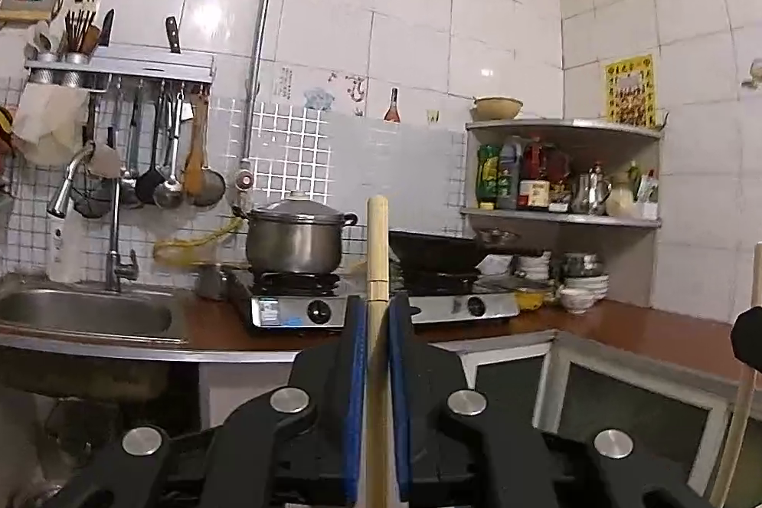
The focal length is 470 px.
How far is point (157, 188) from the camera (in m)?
1.18
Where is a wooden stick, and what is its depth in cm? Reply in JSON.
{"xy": [748, 381], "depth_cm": 10.4}
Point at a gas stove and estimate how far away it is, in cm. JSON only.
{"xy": [267, 302], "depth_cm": 94.8}
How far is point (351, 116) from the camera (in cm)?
155.9
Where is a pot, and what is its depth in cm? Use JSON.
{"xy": [292, 236], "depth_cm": 108.5}
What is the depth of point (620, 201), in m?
1.44
